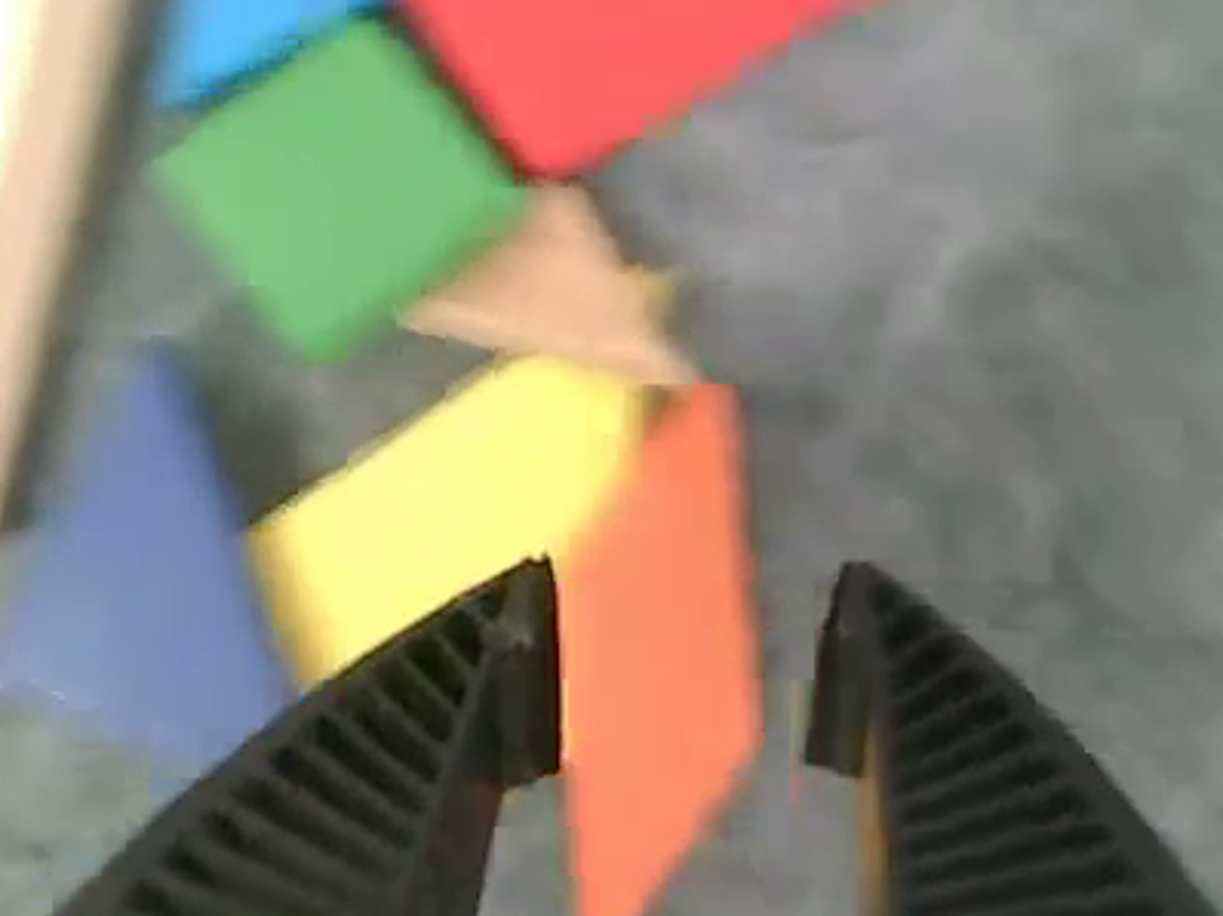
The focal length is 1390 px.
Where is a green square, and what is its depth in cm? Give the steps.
Pixel: (339, 182)
Endpoints: (231, 271), (451, 98)
Apparent span = sqrt((451 - 231)^2 + (271 - 98)^2) = 280 px
Physical span: about 3.6 cm
Distance = focal length * physical span / apparent span = 1390 * 3.6 / 280 = 17.9 cm
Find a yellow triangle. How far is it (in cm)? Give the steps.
Pixel: (490, 484)
Endpoints: (267, 598), (647, 395)
Apparent span = sqrt((647 - 267)^2 + (598 - 395)^2) = 431 px
Physical span: about 5.6 cm
Distance = focal length * physical span / apparent span = 1390 * 5.6 / 431 = 18.1 cm
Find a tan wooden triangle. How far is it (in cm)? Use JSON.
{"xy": [551, 290], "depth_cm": 18.4}
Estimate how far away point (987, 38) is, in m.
0.20
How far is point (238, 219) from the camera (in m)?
0.18
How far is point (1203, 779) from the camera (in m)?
0.20
